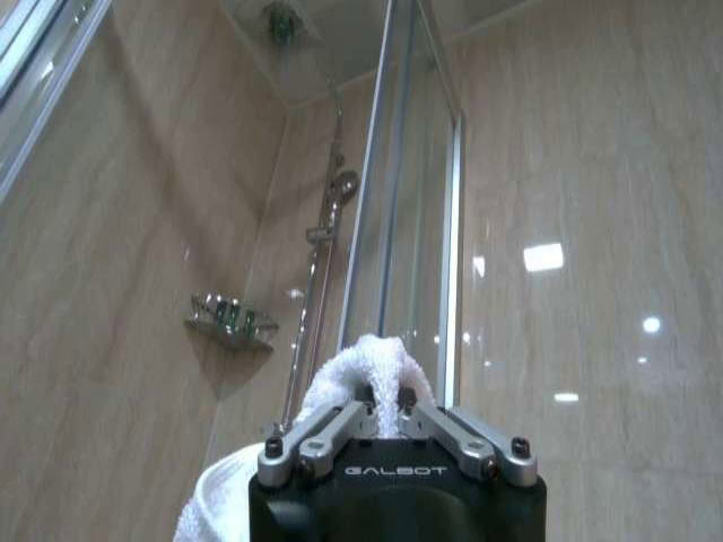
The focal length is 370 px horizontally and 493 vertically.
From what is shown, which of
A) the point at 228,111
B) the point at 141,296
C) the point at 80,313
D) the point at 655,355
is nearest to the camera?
the point at 655,355

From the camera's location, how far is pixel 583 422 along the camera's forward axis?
75.8 cm

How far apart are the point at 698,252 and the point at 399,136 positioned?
63.5cm

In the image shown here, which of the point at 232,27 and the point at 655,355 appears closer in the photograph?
the point at 655,355

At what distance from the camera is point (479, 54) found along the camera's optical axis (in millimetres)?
1170

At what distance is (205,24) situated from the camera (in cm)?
126.0

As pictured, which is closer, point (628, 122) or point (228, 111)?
point (628, 122)

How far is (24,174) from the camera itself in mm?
845

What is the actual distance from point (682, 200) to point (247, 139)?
1.314m

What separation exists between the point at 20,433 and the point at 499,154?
4.284 ft

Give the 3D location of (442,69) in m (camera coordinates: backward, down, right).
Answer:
(-1.003, -0.433, 0.216)

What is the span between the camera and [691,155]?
2.570ft

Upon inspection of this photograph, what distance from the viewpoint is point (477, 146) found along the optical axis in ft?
3.512

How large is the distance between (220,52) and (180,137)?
0.312 meters

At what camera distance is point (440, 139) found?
104.0 centimetres

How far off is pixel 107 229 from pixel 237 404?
1.847 feet

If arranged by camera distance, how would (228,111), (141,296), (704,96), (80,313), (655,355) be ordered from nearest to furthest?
(655,355)
(704,96)
(80,313)
(141,296)
(228,111)

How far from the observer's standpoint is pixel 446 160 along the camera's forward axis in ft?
3.477

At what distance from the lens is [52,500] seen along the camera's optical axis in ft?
2.866

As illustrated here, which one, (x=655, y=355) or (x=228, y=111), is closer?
(x=655, y=355)

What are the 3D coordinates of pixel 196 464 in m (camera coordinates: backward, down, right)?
(-1.189, 0.459, -0.552)

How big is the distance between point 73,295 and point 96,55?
19.22 inches

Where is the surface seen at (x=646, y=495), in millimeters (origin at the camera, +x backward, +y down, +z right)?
(-672, 303, 527)
